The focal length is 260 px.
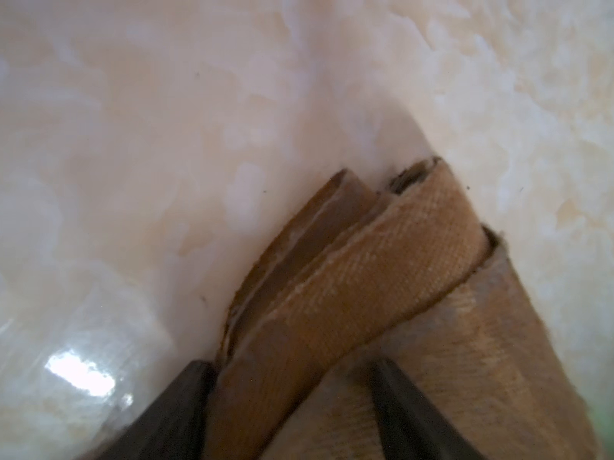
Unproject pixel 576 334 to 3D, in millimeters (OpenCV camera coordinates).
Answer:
(168, 61, 175)

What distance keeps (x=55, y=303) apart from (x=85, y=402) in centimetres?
3.2

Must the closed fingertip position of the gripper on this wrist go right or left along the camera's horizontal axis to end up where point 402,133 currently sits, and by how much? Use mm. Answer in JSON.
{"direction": "right", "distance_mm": 50}

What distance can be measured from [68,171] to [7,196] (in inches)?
0.67

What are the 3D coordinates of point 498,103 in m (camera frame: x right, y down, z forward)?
(0.097, -0.061, 0.139)

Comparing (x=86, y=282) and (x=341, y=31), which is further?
(x=341, y=31)

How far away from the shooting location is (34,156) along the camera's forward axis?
2.81 inches

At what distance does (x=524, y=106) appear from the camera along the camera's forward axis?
145mm

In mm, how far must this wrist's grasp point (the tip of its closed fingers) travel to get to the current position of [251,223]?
54

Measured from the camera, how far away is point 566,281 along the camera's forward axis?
0.168 meters

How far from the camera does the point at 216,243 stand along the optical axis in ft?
0.302

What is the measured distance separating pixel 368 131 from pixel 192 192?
0.076m

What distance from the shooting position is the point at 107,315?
0.265ft

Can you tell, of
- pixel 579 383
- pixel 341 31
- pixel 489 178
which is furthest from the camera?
pixel 579 383

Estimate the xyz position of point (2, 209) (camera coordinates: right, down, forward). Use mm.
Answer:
(-90, -6, 69)

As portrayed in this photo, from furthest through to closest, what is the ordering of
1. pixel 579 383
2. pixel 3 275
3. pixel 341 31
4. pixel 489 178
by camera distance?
pixel 579 383, pixel 489 178, pixel 341 31, pixel 3 275

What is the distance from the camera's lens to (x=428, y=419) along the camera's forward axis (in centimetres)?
6.8

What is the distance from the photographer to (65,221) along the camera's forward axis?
75mm

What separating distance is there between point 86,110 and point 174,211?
1.52 inches

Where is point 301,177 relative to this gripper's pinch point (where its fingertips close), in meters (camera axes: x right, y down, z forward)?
(0.005, -0.069, 0.007)

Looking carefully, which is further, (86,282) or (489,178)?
(489,178)

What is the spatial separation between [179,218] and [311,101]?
0.215ft

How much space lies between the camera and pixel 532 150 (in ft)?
0.491

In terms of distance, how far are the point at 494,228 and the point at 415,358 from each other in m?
0.089

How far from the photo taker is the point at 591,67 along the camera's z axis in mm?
164

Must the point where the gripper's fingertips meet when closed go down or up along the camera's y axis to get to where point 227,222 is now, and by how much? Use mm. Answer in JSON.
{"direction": "up", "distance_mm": 52}
